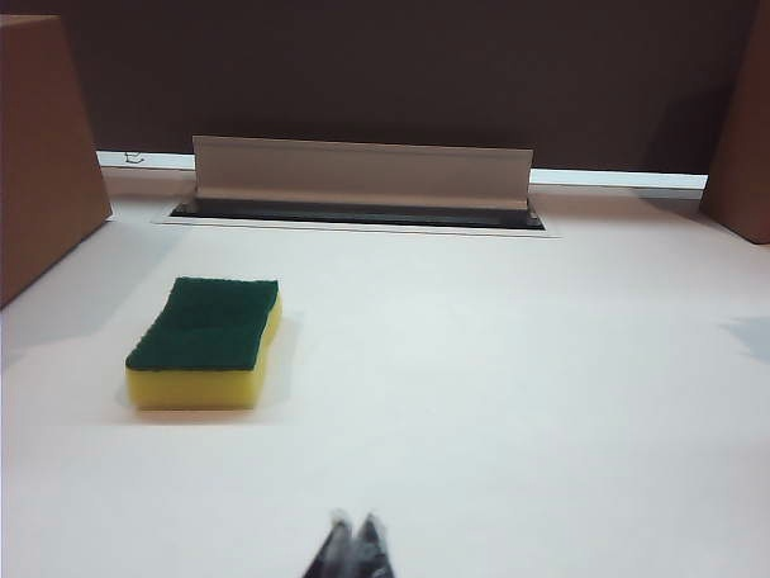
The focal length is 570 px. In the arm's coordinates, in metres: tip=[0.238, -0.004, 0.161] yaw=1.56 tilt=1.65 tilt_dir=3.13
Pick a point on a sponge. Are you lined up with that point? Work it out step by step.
Sponge: at (208, 344)
Where the gripper would land if it went straight down: below the image
Offset right in the image ≈ -0.108 m
Offset up in the image ≈ 0.218 m
Image right, in the arm's axes = (cos(yaw), sin(yaw)) = (cos(1.56), sin(1.56)) = (0.011, 1.000)
Image up, in the arm's axes = (-sin(yaw), cos(yaw)) = (-1.000, 0.011)
Move = offset right × image right + offset up × image up = -0.108 × (0.011, 1.000) + 0.218 × (-1.000, 0.011) = (-0.219, -0.106) m
Goal = tip + move = (0.238, -0.004) + (-0.219, -0.106) = (0.019, -0.110) m
Distance to move = √((-0.219)² + (-0.106)²) = 0.243 m
Lined up (within 0.02 m)? 0.243 ≥ 0.02, so no
